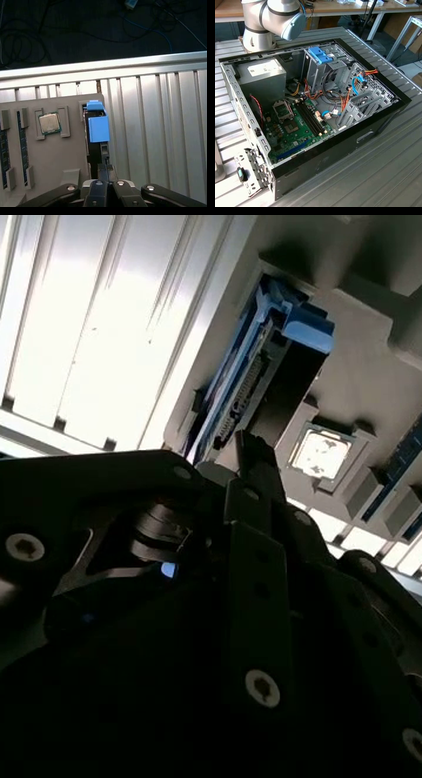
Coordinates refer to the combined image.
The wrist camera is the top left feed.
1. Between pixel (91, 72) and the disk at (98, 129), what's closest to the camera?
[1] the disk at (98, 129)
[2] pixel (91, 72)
[1] the disk at (98, 129)
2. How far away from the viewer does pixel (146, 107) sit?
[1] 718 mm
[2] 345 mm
[2] 345 mm
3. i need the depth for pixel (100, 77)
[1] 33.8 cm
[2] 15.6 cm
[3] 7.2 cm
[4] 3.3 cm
[1] 33.8 cm
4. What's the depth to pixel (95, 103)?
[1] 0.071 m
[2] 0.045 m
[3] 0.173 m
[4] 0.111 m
[3] 0.173 m
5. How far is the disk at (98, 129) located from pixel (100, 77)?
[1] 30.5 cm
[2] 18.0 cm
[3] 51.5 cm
[2] 18.0 cm
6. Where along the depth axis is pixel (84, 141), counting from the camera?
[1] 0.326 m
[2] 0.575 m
[1] 0.326 m
